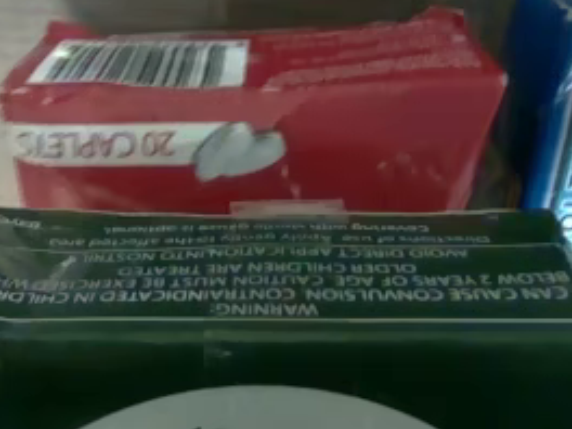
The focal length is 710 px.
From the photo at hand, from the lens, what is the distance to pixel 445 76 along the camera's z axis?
0.092 metres

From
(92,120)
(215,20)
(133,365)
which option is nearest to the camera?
(133,365)

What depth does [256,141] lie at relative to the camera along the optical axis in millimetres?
91

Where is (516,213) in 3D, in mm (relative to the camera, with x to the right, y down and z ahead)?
(25, 0, 79)

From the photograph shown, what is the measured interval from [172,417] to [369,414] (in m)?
0.017

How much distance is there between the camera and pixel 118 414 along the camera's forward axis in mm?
60

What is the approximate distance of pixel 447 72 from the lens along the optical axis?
93mm

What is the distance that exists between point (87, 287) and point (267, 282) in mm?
17

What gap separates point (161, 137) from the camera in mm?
91

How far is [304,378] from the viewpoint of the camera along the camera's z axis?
2.34 inches

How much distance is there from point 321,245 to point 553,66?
47 millimetres

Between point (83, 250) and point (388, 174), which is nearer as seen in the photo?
point (83, 250)

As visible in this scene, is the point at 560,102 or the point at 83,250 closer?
the point at 83,250

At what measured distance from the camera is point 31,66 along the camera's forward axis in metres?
0.100

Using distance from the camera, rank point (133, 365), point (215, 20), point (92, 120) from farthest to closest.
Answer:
point (215, 20) > point (92, 120) > point (133, 365)

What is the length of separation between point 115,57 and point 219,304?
0.183 ft

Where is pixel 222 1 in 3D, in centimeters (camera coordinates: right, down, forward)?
(-1.2, -3.8, 12.6)

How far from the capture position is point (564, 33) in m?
0.095

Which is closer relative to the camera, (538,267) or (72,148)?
(538,267)

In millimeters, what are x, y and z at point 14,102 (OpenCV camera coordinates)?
(-37, -15, 93)

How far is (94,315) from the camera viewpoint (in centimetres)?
6.0

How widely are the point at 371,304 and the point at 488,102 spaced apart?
42 mm
